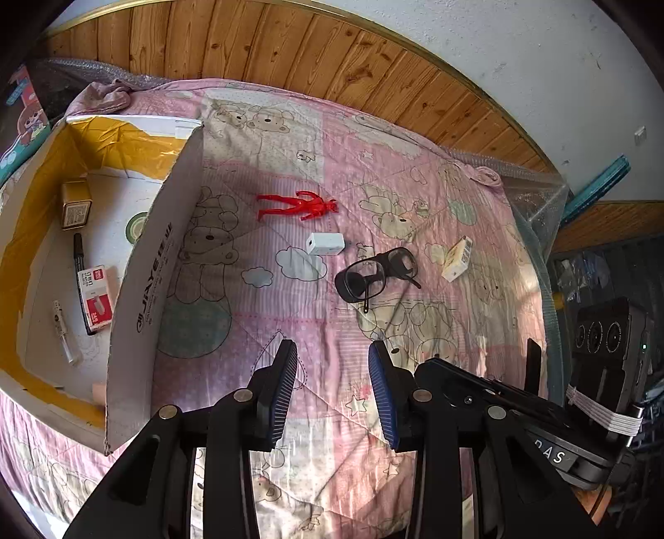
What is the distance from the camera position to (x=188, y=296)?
0.854ft

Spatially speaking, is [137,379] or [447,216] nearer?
[137,379]

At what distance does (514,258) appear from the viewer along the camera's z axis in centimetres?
59.0

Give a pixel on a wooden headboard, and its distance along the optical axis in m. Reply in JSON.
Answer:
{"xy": [332, 62], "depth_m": 0.370}

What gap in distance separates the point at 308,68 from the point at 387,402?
22.19 inches

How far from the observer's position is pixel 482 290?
47.1 centimetres

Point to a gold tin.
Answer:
[75, 203]

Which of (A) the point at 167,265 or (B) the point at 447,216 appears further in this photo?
(B) the point at 447,216

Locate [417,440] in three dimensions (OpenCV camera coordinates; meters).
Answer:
(0.026, 0.049, 0.064)

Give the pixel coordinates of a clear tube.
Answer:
(64,332)

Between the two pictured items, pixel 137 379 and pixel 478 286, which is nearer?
pixel 137 379

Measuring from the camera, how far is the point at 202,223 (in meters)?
0.294

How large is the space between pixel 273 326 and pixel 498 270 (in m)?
0.537

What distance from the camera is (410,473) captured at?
0.280 meters

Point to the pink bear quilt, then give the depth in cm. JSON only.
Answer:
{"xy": [290, 137], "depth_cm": 40.4}

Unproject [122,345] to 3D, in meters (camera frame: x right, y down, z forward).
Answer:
(-0.151, 0.047, 0.133)

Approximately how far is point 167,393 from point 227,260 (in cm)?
17.4

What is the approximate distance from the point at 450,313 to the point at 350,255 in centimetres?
20.8

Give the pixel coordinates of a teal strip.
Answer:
[597, 187]

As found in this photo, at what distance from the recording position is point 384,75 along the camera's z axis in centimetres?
39.8

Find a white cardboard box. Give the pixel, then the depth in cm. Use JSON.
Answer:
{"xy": [155, 270], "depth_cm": 19.0}

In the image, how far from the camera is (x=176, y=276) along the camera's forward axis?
0.858 feet

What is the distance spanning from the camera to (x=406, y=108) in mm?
478
